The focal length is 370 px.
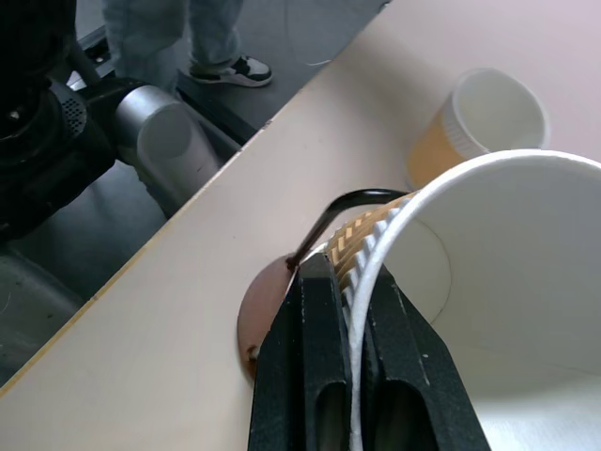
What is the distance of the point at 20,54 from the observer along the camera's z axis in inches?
9.35

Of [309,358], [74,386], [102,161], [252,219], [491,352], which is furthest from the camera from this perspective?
[102,161]

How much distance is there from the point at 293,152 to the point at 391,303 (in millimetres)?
239

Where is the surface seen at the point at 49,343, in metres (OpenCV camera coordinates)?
(-0.145, 0.067, 0.219)

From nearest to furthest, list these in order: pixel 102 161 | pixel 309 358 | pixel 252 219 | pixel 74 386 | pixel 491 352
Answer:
pixel 309 358, pixel 491 352, pixel 74 386, pixel 252 219, pixel 102 161

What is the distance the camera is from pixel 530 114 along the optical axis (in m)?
0.254

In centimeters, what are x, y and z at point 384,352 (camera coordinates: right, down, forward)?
(1.4, 2.0, 6.0)

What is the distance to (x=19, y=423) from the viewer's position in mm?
204

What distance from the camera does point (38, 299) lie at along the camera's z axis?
36.3 centimetres

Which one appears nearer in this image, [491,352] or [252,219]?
[491,352]

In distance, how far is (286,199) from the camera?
0.280 meters

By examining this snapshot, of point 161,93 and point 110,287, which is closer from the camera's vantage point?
point 110,287

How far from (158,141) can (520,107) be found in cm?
33.2

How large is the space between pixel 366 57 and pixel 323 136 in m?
0.104

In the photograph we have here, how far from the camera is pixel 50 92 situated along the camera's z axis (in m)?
0.313

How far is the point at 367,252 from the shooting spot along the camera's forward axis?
74mm

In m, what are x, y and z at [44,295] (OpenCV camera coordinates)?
(-0.252, 0.066, 0.372)

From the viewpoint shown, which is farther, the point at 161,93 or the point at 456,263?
the point at 161,93

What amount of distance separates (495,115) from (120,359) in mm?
300

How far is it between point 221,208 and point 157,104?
0.623ft

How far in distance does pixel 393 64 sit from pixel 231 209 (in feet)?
0.701

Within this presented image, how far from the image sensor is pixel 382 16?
0.374m

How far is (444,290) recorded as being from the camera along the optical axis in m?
0.149
